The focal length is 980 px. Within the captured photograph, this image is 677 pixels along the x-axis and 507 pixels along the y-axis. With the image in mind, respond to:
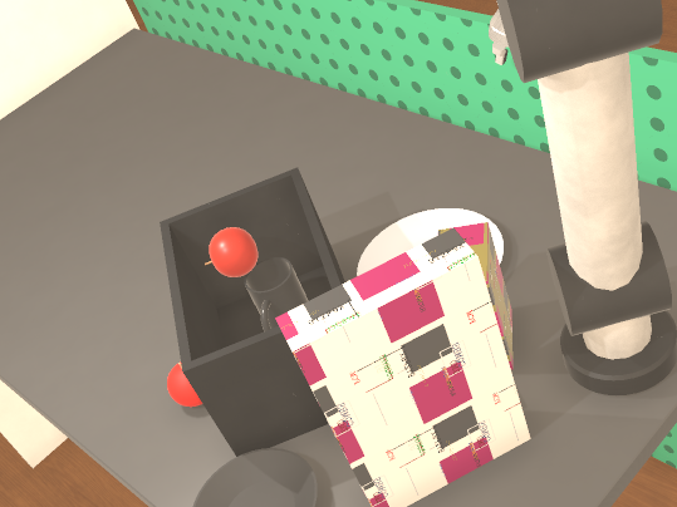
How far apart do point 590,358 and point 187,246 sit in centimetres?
57.0

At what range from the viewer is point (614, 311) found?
3.371 ft

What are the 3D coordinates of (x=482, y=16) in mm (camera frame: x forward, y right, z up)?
(1457, 215, 352)

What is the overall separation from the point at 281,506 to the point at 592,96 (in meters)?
0.60

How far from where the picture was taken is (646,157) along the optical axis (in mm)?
1376

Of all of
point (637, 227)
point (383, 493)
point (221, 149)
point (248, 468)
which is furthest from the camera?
point (221, 149)

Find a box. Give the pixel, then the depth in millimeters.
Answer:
[411,372], 966 millimeters

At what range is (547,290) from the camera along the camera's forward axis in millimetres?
1258

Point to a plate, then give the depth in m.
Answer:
(254, 506), 1.143 m

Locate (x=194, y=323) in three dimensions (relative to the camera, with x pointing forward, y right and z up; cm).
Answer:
(121.8, -17.8, -8.6)

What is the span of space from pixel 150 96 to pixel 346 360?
120.3cm

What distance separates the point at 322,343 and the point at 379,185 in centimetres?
66.6

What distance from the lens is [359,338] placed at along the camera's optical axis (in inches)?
36.11

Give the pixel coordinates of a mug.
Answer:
[276,296]

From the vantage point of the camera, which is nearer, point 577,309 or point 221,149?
point 577,309

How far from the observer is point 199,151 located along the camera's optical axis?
1776mm

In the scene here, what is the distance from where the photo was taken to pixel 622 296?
1019 millimetres

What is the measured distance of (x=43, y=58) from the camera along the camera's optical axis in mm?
2134

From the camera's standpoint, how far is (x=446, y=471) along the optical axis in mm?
1071

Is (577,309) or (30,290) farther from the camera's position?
(30,290)
